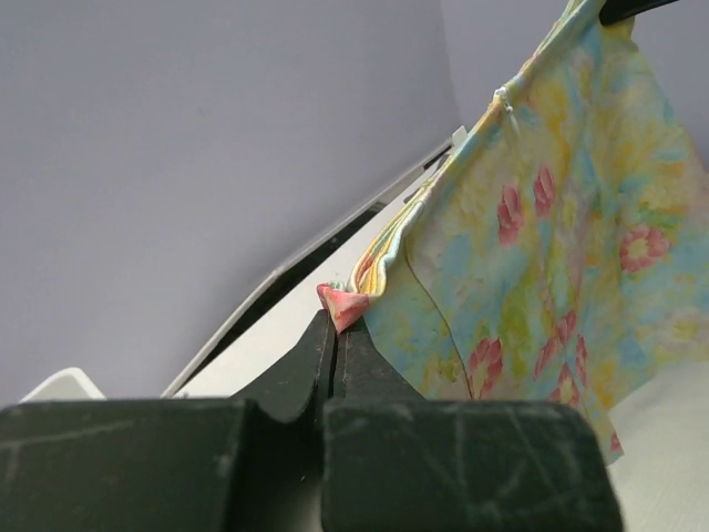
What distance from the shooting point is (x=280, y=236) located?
84.0 cm

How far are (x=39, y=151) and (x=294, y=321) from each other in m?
0.425

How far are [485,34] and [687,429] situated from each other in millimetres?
771

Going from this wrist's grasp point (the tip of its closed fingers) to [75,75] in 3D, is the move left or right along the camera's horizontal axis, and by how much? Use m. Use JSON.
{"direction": "left", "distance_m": 0.342}

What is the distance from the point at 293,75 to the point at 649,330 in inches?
25.01

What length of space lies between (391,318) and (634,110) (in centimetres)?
31.6

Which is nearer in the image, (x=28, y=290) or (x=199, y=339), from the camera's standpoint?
(x=28, y=290)

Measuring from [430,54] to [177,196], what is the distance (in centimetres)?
60.9

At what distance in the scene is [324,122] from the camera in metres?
0.808

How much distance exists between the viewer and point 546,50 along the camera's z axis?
273mm

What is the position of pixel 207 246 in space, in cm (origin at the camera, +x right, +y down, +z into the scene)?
(-25.7, -4.4, 74.0)

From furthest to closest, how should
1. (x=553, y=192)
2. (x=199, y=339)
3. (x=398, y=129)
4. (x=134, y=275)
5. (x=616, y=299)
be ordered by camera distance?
(x=398, y=129)
(x=199, y=339)
(x=134, y=275)
(x=616, y=299)
(x=553, y=192)

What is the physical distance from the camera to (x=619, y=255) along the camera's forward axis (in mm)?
383

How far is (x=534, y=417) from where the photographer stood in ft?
0.107

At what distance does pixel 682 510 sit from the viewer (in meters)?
0.396

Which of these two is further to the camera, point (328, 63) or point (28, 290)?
point (328, 63)

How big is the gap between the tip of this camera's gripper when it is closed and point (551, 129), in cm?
20.8

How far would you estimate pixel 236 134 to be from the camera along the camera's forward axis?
2.297 ft

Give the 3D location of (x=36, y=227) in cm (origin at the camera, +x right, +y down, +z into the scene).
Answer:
(-41.6, -5.8, 55.4)

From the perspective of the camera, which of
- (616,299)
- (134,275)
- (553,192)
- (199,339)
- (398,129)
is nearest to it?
(553,192)

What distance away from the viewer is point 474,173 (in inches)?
8.33

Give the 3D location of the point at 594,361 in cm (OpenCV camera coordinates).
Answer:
(20.5, 7.7, 37.2)

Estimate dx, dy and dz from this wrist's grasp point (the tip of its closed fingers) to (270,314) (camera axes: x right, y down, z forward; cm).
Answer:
(-14.9, 5.9, 62.5)

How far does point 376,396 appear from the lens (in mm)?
76

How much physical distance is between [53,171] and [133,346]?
0.985 ft

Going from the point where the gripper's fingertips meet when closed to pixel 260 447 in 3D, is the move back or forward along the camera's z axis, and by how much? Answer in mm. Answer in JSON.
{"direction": "back", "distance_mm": 104}

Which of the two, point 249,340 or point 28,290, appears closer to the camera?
point 28,290
